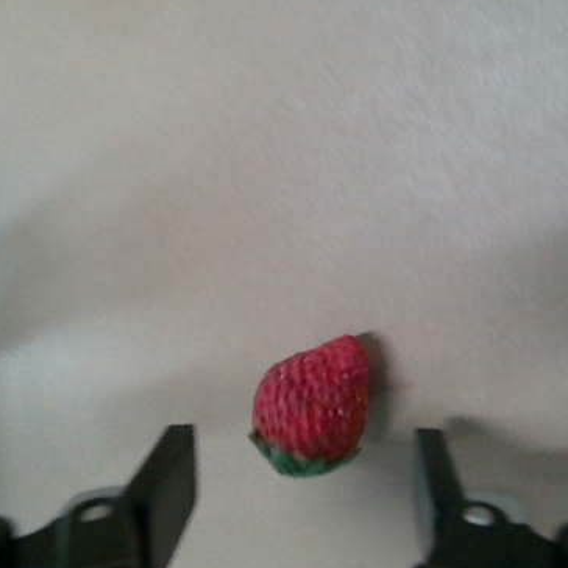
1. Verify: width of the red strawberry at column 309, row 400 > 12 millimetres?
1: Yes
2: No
1
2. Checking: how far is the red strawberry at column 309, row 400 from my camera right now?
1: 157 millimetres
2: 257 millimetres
1
